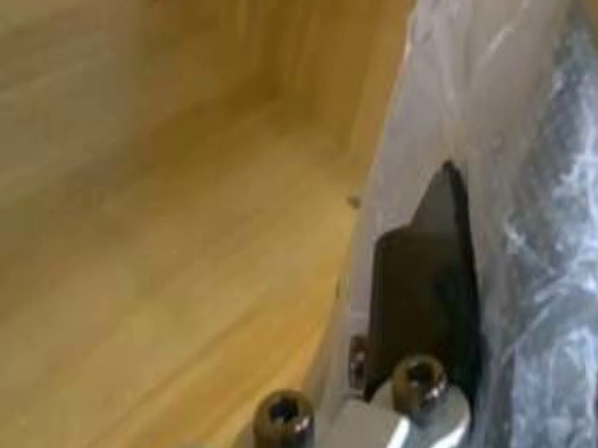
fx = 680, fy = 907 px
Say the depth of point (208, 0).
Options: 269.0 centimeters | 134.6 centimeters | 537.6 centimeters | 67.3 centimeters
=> 67.3 centimeters
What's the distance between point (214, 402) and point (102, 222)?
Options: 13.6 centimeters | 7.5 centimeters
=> 13.6 centimeters
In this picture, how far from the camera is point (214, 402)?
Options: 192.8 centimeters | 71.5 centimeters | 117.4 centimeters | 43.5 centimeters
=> 43.5 centimeters
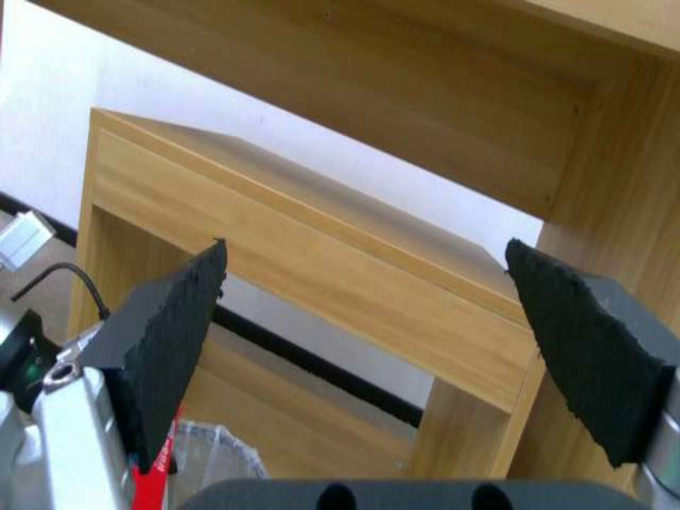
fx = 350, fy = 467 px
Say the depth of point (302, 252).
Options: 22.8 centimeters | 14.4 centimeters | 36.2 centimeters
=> 36.2 centimeters
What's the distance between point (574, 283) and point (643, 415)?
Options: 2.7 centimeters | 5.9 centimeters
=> 2.7 centimeters
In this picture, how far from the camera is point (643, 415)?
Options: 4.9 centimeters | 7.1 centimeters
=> 7.1 centimeters
